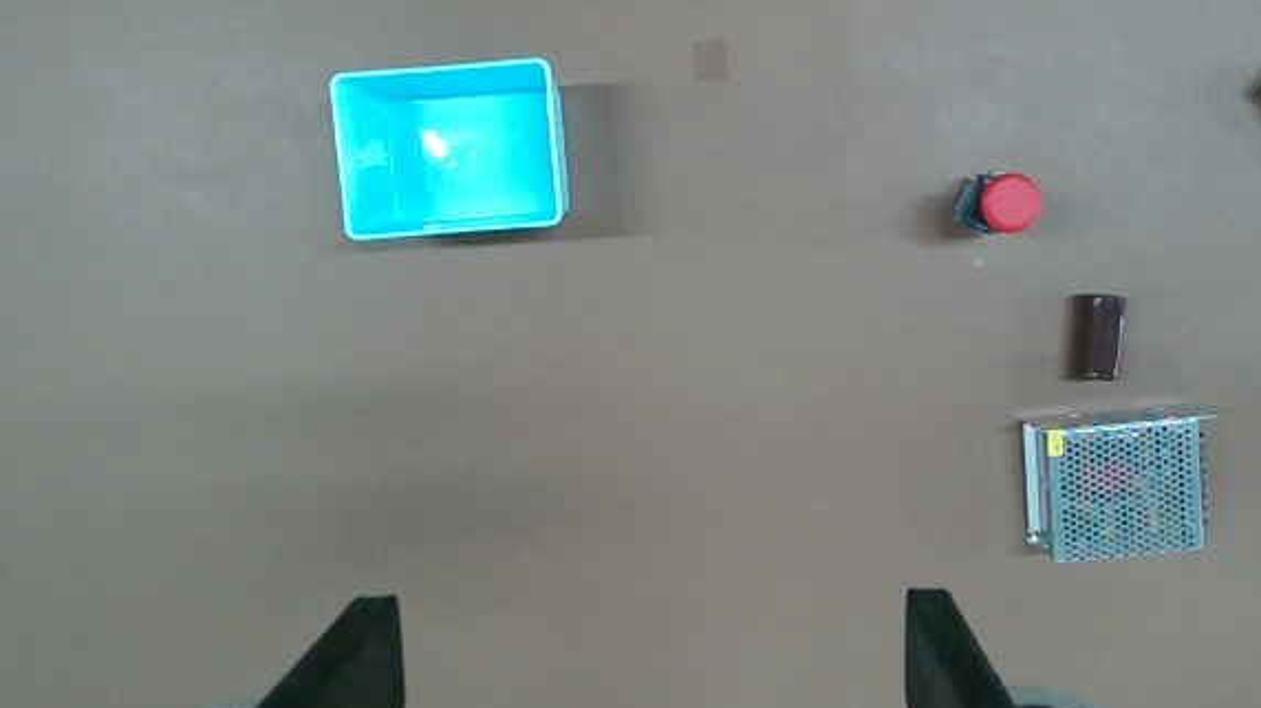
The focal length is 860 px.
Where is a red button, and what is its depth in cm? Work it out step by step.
Pixel: (1008, 204)
Endpoints: (998, 173), (998, 232)
Span in pixels = 232 - 173 = 59 px
Real span ≈ 3.8 cm
Distance from the camera = focal length × real span / span in pixels = 860 × 3.8 / 59 = 55.4 cm
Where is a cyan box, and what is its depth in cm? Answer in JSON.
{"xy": [446, 148], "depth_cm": 61.9}
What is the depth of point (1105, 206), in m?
0.624
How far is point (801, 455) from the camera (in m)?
0.640
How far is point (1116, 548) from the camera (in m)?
0.625
